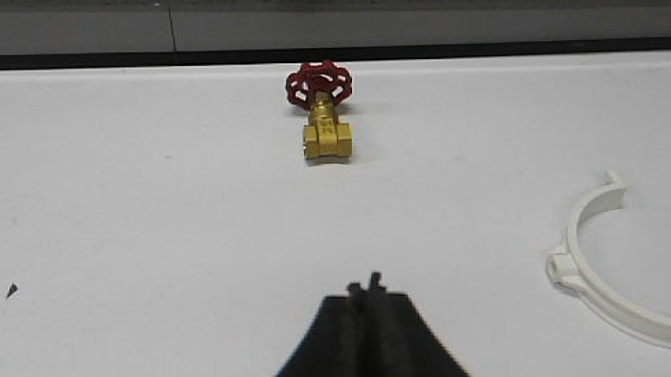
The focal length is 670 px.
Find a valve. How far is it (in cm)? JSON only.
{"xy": [319, 87], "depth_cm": 51.6}
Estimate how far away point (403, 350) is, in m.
0.099
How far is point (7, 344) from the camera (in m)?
0.371
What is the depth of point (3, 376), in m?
0.357
